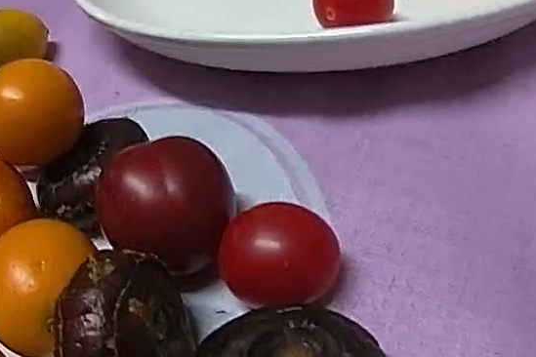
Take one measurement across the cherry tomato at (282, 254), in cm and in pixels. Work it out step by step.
Actual span ≈ 3.1 cm
Edge pixels: (220, 254), (340, 254)
Apparent span = 340 − 220 = 120 px
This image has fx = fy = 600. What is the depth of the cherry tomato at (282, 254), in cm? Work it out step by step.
Distance = focal length × actual span / apparent span = 600 × 3.1 / 120 = 15.5 cm
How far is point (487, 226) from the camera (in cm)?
16.8
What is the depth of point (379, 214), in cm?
17.7
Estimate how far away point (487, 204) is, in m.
0.173
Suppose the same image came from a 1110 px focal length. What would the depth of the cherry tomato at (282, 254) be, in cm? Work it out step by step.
Distance = focal length × actual span / apparent span = 1110 × 3.1 / 120 = 28.7 cm
